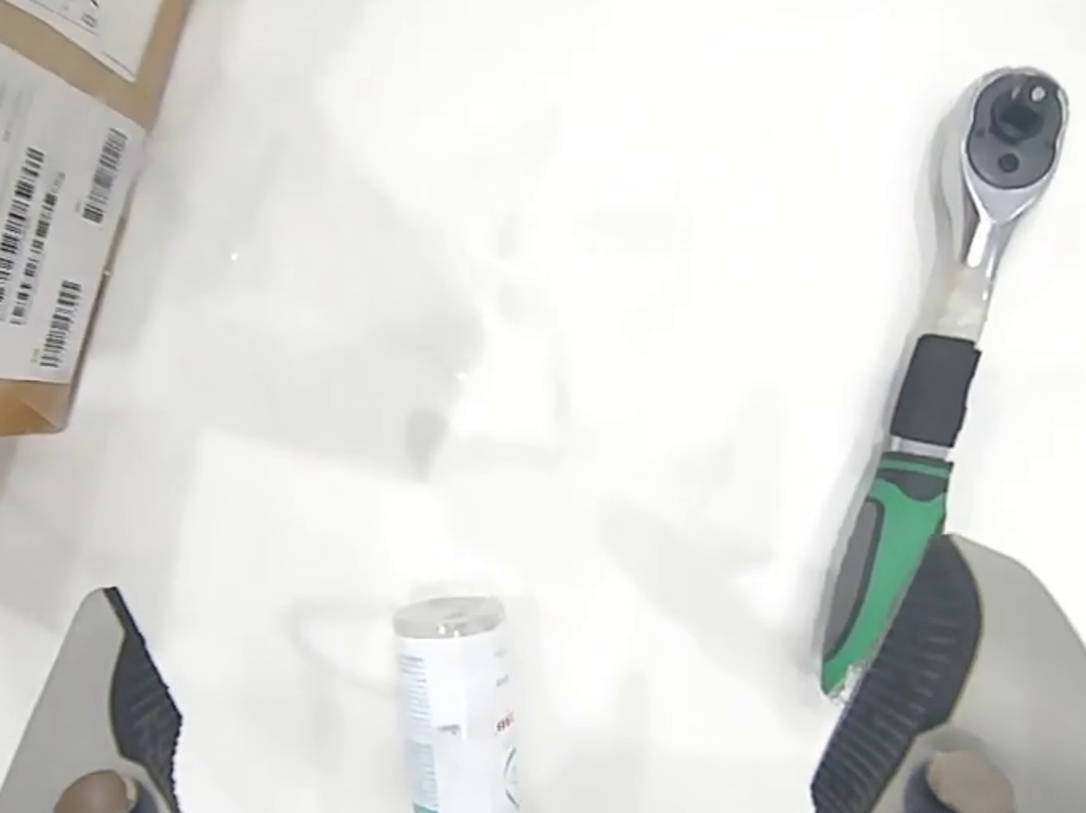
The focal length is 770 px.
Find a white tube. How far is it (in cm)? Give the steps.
Pixel: (460, 736)
Opposite edges: (409, 787), (518, 778)
Apparent size = √((518 − 409)² + (787 − 778)²) = 109 px
True size ≈ 3.9 cm
Depth = focal length × true size ÷ apparent size = 770 × 3.9 ÷ 109 = 27.6 cm
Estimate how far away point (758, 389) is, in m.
0.26
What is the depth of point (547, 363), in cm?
26.9
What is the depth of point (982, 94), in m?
0.21
